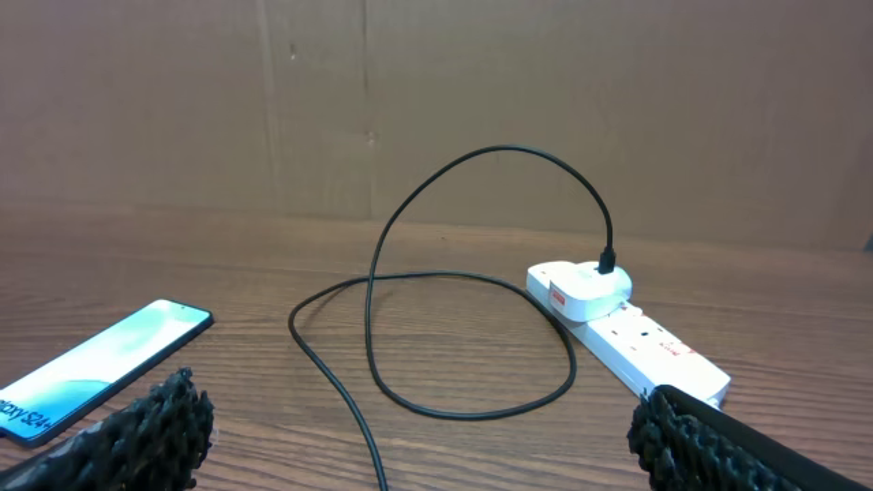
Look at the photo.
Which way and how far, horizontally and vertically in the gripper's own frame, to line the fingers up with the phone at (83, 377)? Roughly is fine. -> You'd move 27 cm to the left and 17 cm down.
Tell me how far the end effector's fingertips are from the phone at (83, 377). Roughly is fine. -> The gap is 37 cm.
